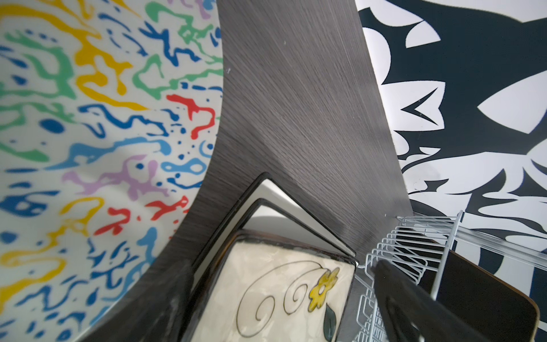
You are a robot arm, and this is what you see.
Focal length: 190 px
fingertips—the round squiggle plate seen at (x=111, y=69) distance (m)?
0.113 meters
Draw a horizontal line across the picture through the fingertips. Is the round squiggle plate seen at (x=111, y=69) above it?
yes
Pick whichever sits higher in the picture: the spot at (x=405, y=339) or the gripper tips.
the gripper tips
